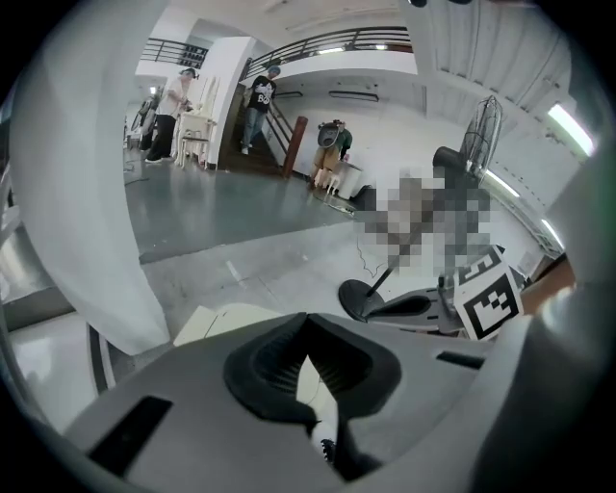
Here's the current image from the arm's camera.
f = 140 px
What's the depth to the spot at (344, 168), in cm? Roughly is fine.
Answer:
301 cm
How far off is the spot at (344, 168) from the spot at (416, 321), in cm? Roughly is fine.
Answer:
345 cm
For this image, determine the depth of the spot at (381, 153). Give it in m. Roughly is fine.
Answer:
2.73 m
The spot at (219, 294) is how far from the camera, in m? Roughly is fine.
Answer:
0.70 m
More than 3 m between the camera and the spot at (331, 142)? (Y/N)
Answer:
N
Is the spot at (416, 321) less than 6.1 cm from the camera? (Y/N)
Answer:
N
